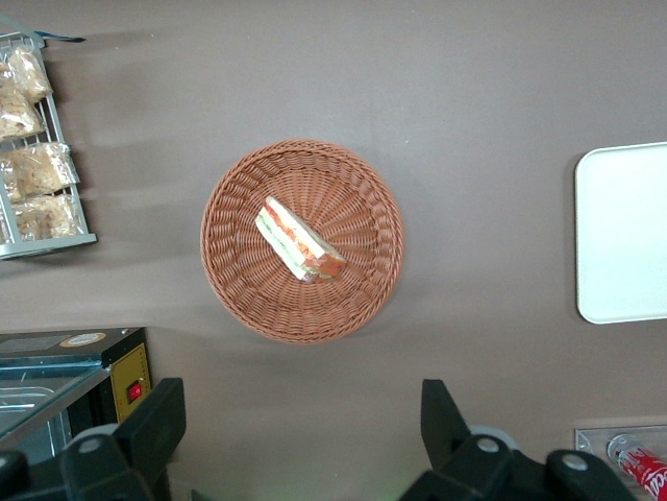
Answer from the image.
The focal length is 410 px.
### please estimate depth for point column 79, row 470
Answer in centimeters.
about 9.5 cm

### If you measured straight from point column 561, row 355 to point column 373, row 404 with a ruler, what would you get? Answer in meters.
about 0.308 m

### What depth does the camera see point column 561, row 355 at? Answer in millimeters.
about 636 mm

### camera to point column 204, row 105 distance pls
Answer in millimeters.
about 606 mm

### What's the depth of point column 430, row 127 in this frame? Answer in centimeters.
about 59.6 cm

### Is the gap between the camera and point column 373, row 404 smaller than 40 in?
yes

